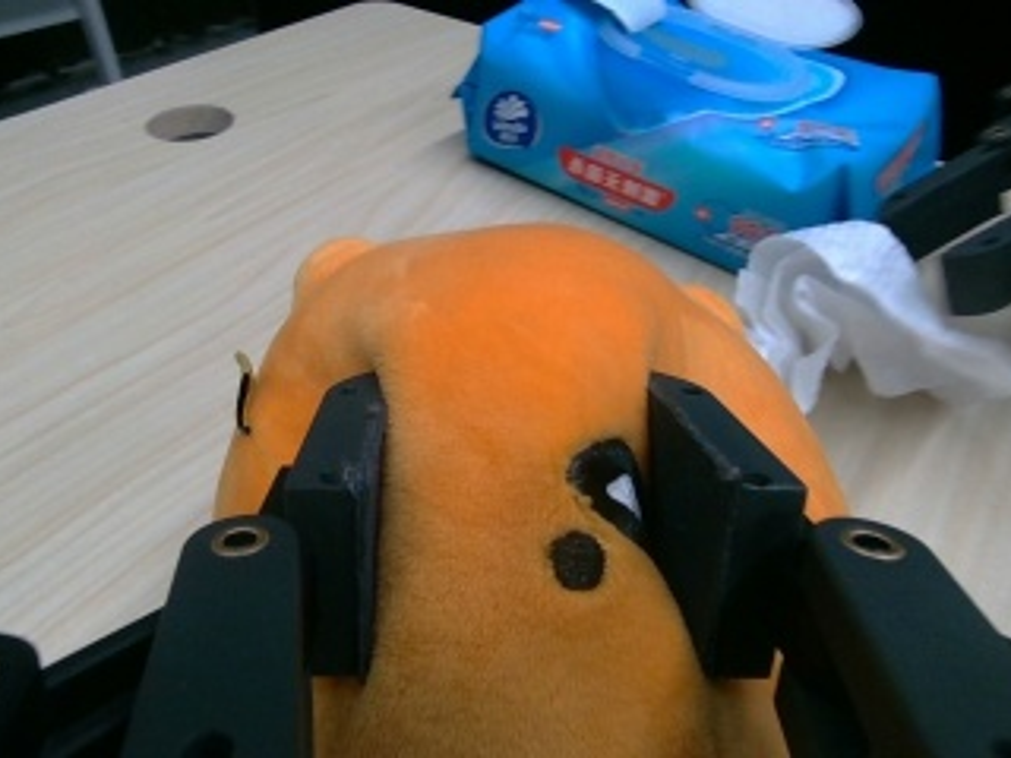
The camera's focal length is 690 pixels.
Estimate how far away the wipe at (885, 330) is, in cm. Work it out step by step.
Real span ≈ 5.5 cm
Edge pixels: (881, 227), (888, 397)
Span in the image = √((888 - 881)² + (397 - 227)²) = 170 px
Distance = focal length × real span / span in the image = 690 × 5.5 / 170 = 22.3 cm
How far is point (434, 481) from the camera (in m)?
0.082
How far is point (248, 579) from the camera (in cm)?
6.2
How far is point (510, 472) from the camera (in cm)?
8.2
